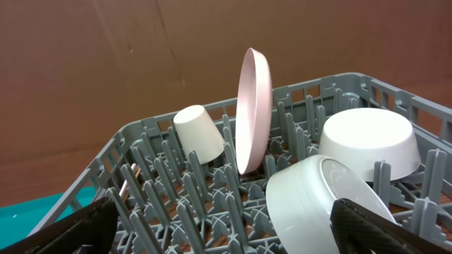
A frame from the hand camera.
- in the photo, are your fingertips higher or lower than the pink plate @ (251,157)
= lower
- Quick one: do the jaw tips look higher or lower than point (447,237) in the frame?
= higher
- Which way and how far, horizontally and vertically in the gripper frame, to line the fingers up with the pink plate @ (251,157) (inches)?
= right: 1.3, down: 3.1
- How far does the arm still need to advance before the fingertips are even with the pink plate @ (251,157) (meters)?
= 0.164
